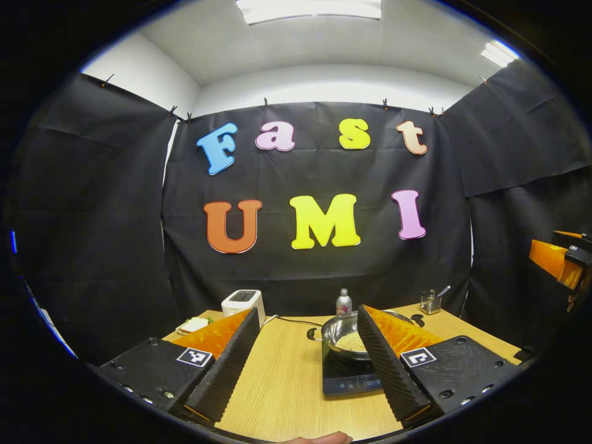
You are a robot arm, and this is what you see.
the sandwich at column 192, row 325 camera depth: 0.577 m
farther object (the surface at column 221, row 136 | the spoon at column 443, row 291): the surface at column 221, row 136
sensor-to-white toaster at column 242, row 301 distance: 0.643 m
